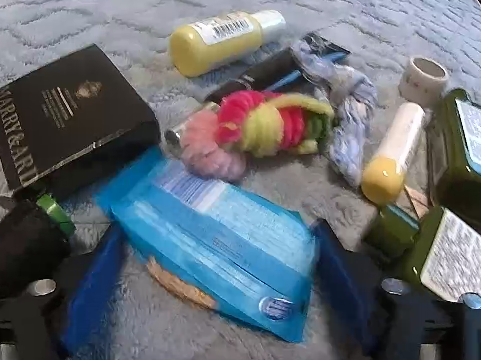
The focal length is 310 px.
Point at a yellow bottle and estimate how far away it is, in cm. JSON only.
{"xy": [219, 39], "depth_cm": 16.3}
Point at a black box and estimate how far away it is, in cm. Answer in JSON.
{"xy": [71, 121], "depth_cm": 12.0}
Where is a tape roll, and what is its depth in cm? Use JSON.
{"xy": [425, 76], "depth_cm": 16.2}
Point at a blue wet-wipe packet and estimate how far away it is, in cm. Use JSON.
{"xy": [219, 239], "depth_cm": 10.3}
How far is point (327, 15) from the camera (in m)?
0.248
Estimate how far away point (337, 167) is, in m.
0.131
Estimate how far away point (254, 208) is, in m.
0.112
